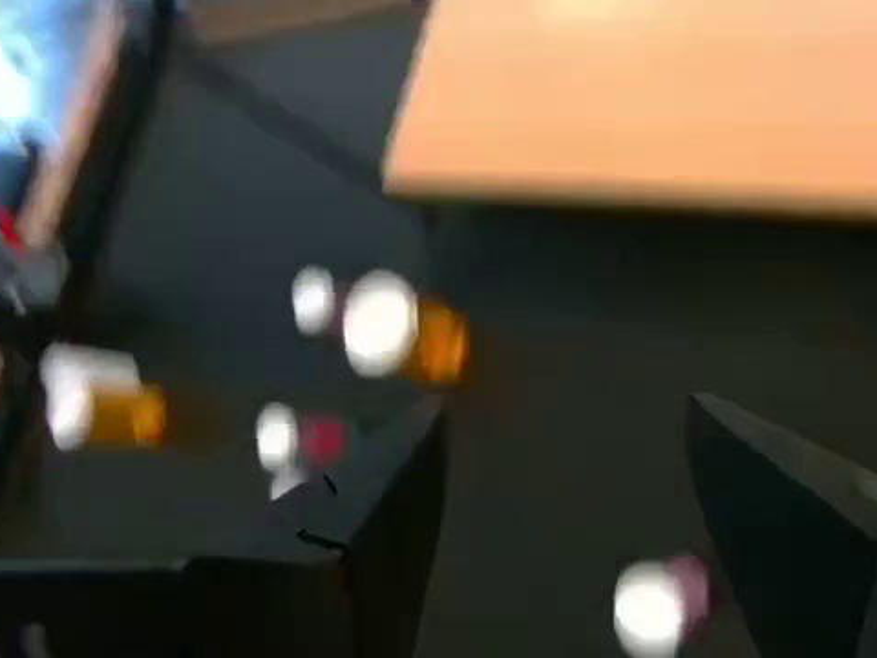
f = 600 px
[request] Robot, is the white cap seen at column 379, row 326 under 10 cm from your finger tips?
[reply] no
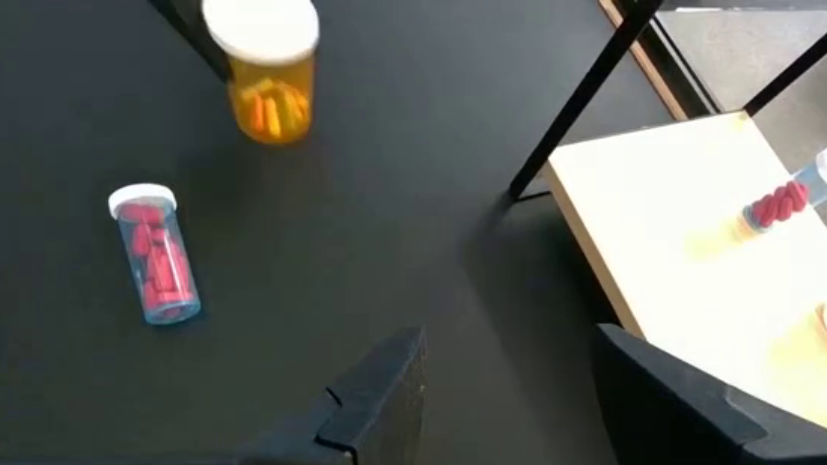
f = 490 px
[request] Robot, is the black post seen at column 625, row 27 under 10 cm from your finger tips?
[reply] no
